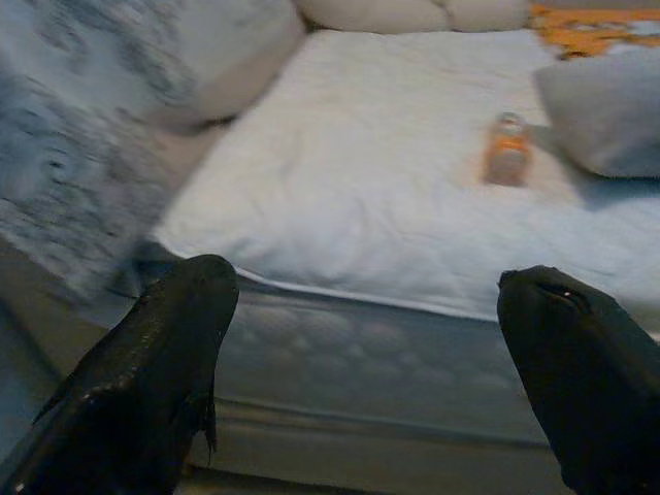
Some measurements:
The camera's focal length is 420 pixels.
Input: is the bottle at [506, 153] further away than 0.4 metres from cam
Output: Yes.
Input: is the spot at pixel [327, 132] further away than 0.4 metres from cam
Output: Yes.
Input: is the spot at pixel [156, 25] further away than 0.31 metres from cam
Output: Yes.
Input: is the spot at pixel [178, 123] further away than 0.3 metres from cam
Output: Yes.
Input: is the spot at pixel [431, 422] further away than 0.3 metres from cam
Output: Yes.
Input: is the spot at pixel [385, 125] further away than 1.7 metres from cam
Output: No.
